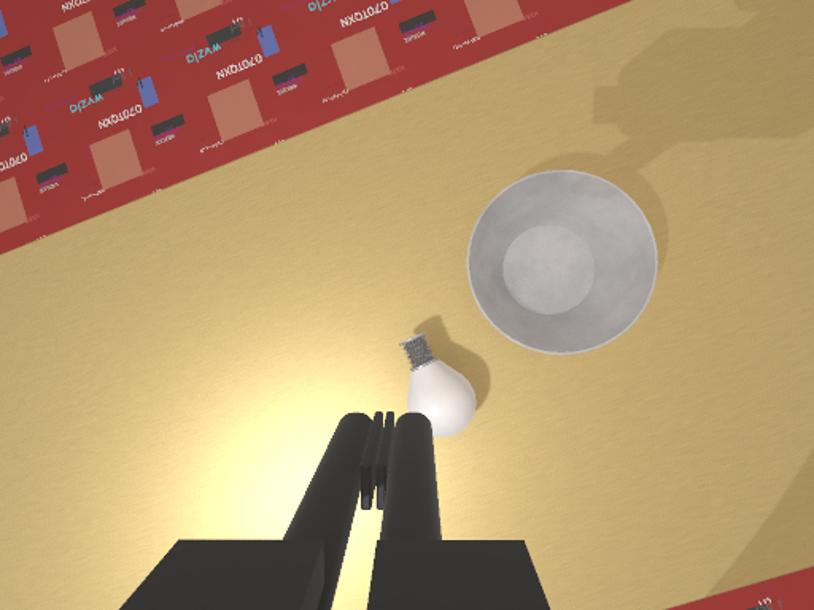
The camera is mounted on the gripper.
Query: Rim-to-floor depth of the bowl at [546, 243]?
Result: 2.1 inches.
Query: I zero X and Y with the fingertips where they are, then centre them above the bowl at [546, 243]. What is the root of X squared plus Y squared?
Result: 5.0 inches.
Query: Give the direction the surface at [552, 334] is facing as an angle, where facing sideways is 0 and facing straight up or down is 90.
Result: 31 degrees.
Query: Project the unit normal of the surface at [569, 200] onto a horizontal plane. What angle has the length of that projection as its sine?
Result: 59 degrees.
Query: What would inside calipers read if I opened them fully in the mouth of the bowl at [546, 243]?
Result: 5.4 inches.
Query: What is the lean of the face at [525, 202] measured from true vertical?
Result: 30 degrees.
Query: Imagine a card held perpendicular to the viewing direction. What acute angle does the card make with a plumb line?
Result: 83 degrees.
